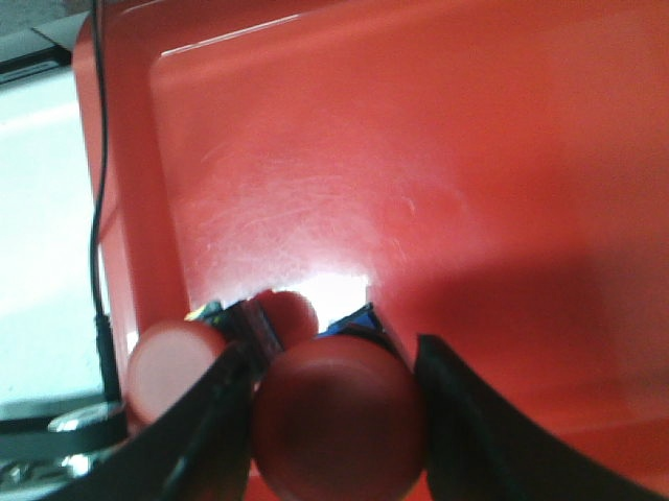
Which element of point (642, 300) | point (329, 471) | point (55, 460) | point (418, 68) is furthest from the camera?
point (418, 68)

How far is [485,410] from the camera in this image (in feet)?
0.268

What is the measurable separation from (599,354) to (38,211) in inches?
11.39

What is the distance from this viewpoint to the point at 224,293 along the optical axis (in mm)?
259

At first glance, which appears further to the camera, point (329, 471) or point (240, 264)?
point (240, 264)

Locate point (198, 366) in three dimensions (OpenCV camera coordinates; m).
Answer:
(-0.046, 0.044, 0.178)

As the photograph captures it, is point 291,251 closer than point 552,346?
No

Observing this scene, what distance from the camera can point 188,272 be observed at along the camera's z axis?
0.263 metres

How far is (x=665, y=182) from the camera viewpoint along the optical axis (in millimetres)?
228

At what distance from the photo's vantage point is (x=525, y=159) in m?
0.239

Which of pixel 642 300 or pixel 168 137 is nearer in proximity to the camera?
pixel 642 300

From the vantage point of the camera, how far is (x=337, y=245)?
0.825 feet

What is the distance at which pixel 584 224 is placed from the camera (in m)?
0.232

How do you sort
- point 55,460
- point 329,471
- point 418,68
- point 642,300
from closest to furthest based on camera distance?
point 329,471, point 55,460, point 642,300, point 418,68

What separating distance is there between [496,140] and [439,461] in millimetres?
180

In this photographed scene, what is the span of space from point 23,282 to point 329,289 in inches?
6.63

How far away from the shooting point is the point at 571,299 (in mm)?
231

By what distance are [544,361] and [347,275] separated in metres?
0.096

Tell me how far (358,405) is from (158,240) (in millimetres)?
183

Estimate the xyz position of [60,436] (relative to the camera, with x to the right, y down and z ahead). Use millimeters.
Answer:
(-101, 74, 194)

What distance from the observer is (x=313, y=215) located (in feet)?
0.835

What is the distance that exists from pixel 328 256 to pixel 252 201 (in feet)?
0.158

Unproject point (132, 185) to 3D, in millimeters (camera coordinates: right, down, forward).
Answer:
(-96, -26, 249)
